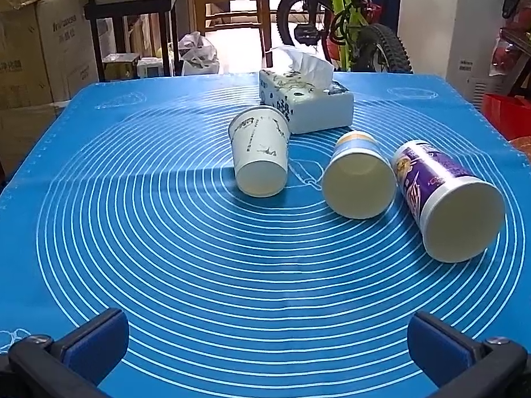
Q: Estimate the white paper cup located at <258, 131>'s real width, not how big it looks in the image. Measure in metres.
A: 0.055 m
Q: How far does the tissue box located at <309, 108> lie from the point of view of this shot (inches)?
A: 20.8 in
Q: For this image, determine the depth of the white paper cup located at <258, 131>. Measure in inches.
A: 16.8 in
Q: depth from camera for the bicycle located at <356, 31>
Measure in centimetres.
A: 110.0 cm
